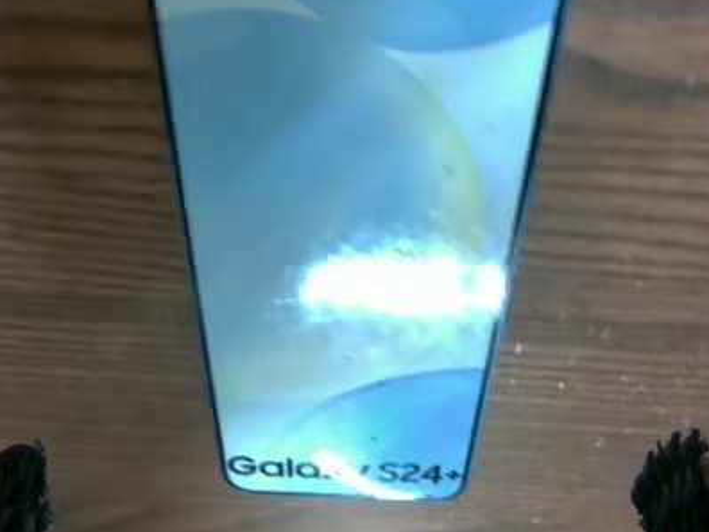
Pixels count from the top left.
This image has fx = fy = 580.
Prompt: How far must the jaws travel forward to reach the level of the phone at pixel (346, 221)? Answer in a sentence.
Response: Moving straight along its axis, the tool tip reaches the level of the phone at pixel (346, 221) after 1.8 in.

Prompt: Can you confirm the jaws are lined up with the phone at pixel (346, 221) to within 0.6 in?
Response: no

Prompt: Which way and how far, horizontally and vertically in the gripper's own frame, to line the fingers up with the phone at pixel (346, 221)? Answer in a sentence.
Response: In the end effector's frame, pointing the fingers straight at the phone at pixel (346, 221) calls for a shift of 0.2 in right and 1.1 in up.

